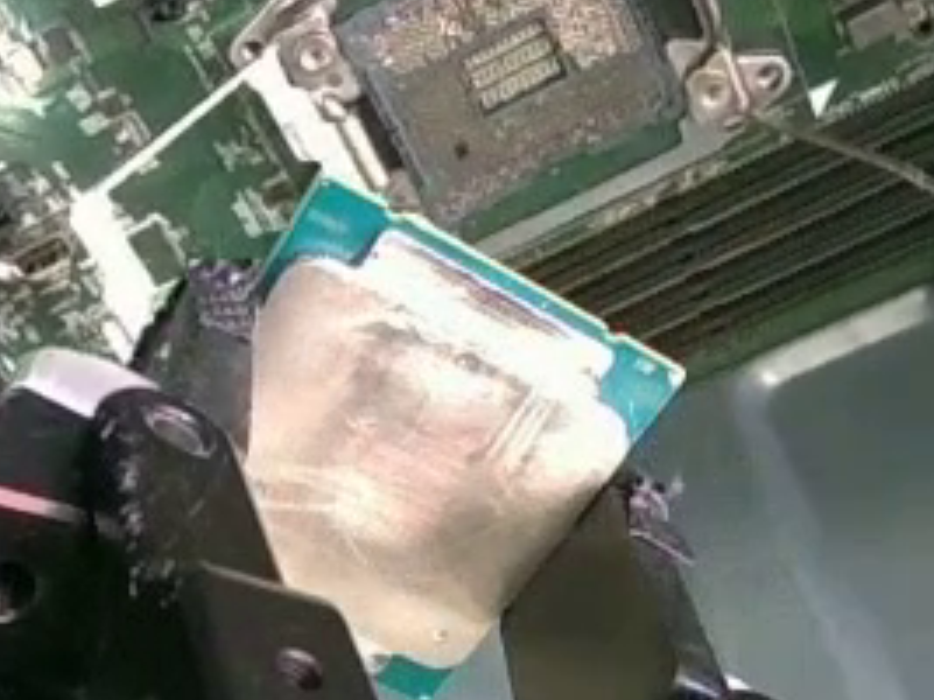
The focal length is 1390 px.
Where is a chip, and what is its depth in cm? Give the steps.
Position in the image: (512, 64)
Edges: (384, 124), (639, 0)
Size in pixels = sqrt((639 - 384)**2 + (124 - 0)**2) = 284 px
Actual size ~ 5.7 cm
Distance from the camera = focal length * actual size / size in pixels = 1390 * 5.7 / 284 = 27.9 cm
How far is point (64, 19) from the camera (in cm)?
28.9
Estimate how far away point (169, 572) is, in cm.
9.4
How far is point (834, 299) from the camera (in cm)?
32.1
